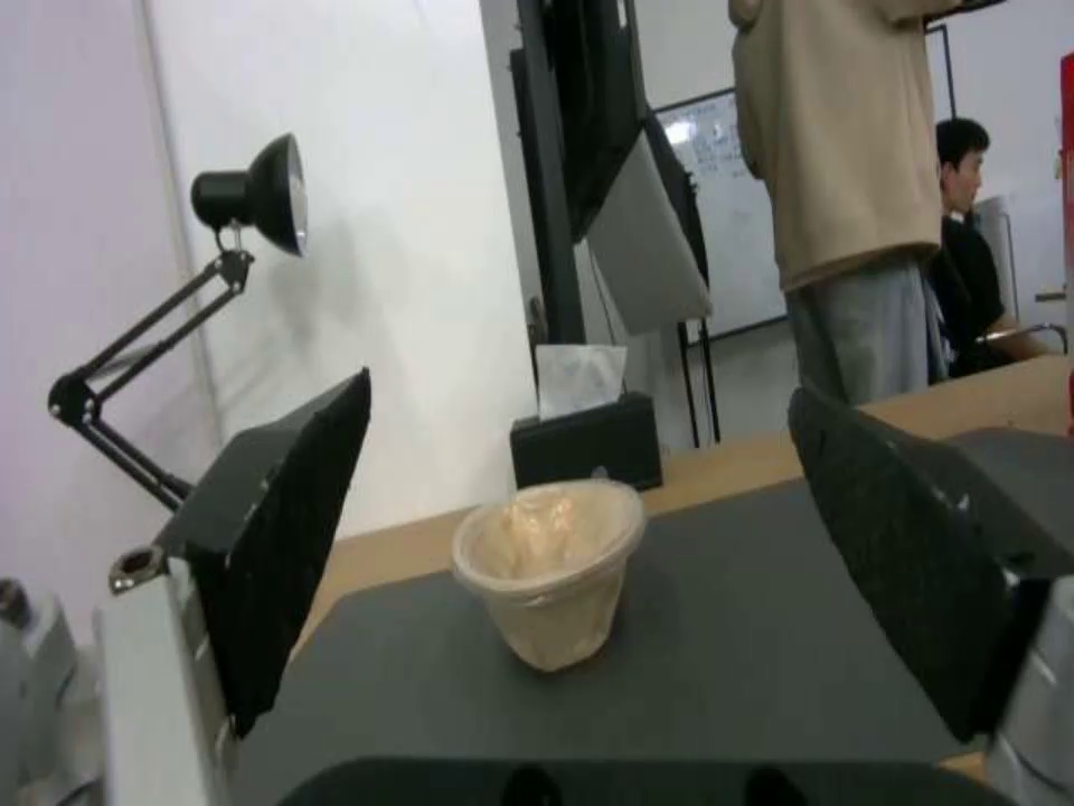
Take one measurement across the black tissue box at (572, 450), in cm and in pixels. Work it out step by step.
Actual size ≈ 19.2 cm
Edge pixels: (514, 459), (656, 438)
Size in pixels = √((656 - 514)² + (459 - 438)²) = 144 px
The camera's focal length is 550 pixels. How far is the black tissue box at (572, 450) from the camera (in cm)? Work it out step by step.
Distance from the camera = focal length × actual size / size in pixels = 550 × 19.2 / 144 = 73.3 cm
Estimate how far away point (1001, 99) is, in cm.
297.2
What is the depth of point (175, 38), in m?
0.901
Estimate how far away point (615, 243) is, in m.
2.115
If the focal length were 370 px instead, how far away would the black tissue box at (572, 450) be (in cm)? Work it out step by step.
Distance from the camera = focal length × actual size / size in pixels = 370 × 19.2 / 144 = 49.3 cm
